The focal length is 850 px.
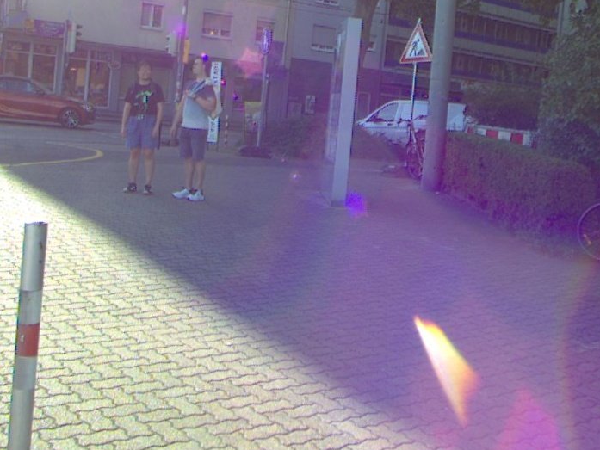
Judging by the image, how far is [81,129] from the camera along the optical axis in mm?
26463

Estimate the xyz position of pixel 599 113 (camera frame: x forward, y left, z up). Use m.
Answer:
(9.85, -3.44, 1.25)

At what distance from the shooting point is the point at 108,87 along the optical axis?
146 ft

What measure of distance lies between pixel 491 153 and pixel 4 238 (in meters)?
6.42

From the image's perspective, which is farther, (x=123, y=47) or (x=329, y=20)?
(x=329, y=20)

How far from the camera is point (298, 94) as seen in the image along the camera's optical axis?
51.0 metres

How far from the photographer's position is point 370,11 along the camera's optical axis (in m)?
23.3

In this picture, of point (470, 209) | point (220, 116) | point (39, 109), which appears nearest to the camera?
point (220, 116)

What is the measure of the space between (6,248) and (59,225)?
3.93 ft

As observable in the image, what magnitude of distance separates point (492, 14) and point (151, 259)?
58605 millimetres

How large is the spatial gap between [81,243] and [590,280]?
180 inches

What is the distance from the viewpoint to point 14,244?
7.03 m

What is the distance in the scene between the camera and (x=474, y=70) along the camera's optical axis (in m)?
63.9

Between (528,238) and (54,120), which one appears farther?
(54,120)

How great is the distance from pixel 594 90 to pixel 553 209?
140cm

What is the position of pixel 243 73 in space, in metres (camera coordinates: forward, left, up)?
(48.82, 3.32, 8.51)

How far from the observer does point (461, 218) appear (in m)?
11.5

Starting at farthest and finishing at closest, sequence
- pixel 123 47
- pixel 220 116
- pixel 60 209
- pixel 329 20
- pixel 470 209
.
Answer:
pixel 329 20 > pixel 123 47 > pixel 470 209 > pixel 220 116 > pixel 60 209

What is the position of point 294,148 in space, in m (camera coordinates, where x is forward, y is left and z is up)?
(22.76, 0.15, 2.00)

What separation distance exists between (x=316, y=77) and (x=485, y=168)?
134 feet

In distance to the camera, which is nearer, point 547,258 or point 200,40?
point 547,258

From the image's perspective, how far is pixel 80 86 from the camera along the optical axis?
47.8 m

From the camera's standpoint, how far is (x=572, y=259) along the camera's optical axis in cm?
894
